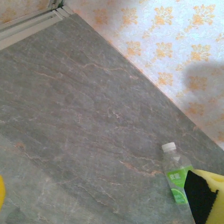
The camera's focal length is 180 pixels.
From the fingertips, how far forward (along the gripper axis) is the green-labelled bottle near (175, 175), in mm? 253 millimetres
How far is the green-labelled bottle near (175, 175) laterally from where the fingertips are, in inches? right: 7 inches
